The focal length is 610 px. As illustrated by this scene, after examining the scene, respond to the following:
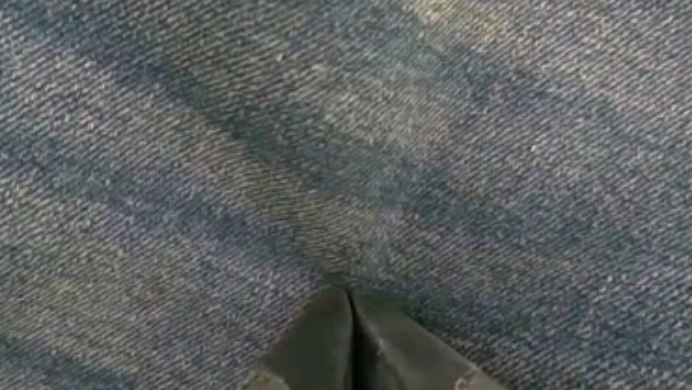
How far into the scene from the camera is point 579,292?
0.350 ft

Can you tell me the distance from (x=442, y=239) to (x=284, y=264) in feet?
0.089

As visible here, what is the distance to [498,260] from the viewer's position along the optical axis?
0.344 ft

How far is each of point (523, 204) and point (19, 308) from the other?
0.086 meters

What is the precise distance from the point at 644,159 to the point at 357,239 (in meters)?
0.050

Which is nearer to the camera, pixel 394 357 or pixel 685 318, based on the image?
pixel 394 357

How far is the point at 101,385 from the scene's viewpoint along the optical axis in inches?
3.94

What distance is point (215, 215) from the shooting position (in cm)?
10.2

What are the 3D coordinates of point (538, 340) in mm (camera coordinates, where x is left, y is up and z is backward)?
(-33, -25, -107)

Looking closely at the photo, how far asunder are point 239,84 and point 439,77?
3.3 centimetres

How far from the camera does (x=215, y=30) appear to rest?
0.312 feet

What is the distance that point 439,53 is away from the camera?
0.100m

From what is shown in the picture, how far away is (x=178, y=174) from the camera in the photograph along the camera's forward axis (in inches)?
3.89

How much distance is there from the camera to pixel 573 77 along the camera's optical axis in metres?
0.104

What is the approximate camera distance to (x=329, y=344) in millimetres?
83

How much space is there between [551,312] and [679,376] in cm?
2.6

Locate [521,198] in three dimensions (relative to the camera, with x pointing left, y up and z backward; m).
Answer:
(-0.029, -0.001, -0.103)

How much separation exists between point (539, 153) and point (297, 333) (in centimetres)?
5.1

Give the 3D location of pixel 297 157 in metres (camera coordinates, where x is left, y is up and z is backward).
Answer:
(0.008, 0.006, -0.099)
